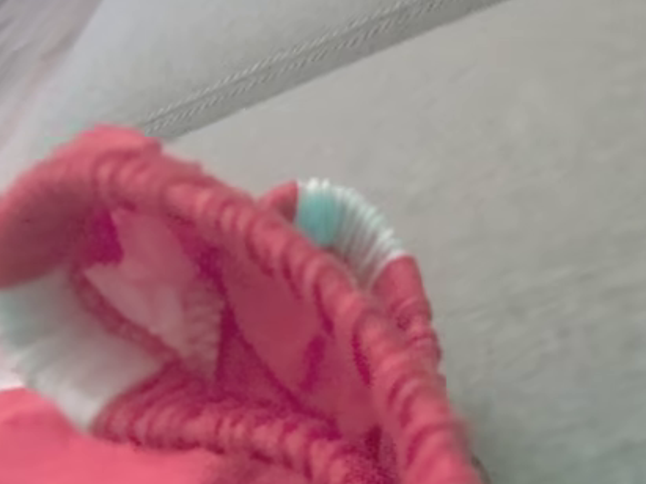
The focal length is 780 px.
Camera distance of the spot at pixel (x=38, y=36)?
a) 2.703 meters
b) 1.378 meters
a
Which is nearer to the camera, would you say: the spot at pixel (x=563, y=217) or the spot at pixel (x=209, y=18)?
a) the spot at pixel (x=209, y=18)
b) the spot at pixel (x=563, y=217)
b
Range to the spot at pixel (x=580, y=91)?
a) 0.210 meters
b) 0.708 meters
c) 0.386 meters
a
